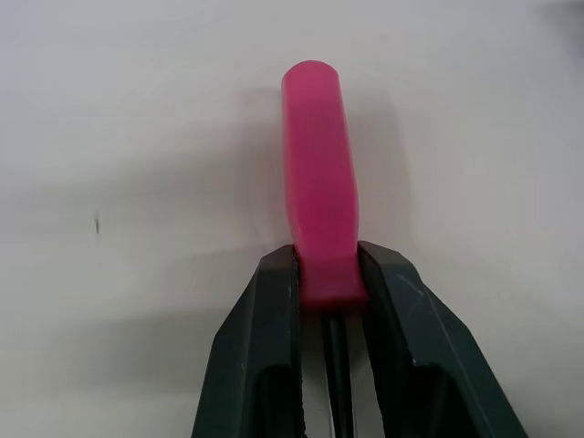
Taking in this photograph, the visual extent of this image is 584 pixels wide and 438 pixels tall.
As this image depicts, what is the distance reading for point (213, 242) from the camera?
110 mm

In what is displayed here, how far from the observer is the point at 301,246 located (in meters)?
0.09

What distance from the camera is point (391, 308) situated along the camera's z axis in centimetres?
6.6

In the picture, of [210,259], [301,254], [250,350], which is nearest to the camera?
[250,350]

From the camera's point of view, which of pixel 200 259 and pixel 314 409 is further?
pixel 200 259

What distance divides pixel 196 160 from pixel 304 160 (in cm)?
4.5

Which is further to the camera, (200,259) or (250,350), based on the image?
(200,259)

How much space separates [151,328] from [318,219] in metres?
0.05

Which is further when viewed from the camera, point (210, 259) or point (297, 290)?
point (210, 259)

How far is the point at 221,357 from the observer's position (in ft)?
0.20

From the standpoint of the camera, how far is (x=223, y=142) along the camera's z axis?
128 millimetres

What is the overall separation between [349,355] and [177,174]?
7.9 cm

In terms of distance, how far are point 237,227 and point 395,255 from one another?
51mm

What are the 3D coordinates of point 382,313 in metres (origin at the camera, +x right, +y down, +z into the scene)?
(0.017, 0.018, 0.069)

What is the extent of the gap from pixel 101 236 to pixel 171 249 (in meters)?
0.02

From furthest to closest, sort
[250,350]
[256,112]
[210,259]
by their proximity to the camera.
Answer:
[256,112]
[210,259]
[250,350]

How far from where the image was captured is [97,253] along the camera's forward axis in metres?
0.11

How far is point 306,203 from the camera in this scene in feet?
0.30

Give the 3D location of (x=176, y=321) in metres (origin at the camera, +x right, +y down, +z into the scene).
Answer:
(-0.032, 0.028, 0.098)

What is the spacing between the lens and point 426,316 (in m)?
0.07

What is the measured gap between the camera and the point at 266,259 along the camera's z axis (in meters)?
0.08

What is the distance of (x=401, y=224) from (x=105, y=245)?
0.09 metres

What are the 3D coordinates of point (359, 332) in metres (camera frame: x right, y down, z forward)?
(0.016, 0.029, 0.092)
